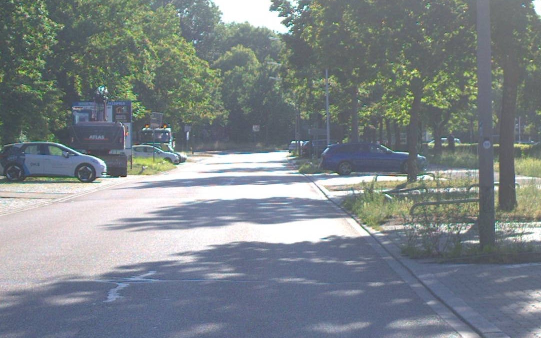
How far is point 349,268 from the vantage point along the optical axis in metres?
20.0

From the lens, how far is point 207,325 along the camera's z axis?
546 inches

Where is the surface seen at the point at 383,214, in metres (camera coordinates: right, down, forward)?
(2.04, 0.82, 31.00)

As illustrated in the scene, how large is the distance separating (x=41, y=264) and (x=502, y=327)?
826cm

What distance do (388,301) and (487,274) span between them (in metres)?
3.14

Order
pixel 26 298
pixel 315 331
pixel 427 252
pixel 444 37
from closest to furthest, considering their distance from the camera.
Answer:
pixel 315 331 < pixel 26 298 < pixel 427 252 < pixel 444 37

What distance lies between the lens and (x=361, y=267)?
20296mm

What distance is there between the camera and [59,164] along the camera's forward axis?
6663cm

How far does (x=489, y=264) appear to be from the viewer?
2033 centimetres

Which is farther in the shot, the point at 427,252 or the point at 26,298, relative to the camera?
the point at 427,252

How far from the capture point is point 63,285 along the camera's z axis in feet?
56.8

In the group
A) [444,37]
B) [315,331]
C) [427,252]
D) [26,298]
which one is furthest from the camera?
[444,37]

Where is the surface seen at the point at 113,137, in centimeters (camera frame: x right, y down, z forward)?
(-715, -142, 7779)

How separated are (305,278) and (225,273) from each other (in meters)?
1.01

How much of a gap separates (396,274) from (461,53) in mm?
14418

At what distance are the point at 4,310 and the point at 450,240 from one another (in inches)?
307

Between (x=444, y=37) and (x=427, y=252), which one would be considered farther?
(x=444, y=37)

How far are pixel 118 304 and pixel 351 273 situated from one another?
14.1 ft

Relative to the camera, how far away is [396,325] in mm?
14119

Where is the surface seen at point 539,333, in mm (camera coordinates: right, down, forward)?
(2110, 1286, 13472)

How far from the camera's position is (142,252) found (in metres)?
22.3

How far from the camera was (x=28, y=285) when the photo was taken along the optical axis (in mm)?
17542
